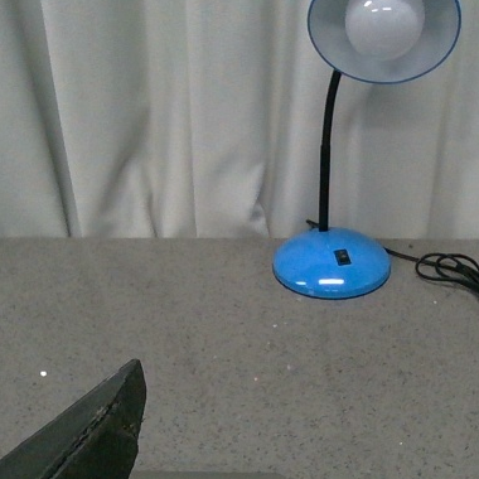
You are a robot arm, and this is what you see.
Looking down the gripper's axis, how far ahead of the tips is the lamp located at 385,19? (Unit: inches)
12.7 inches.

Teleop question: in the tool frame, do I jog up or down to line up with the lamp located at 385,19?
Up.

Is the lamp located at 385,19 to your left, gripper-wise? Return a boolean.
False

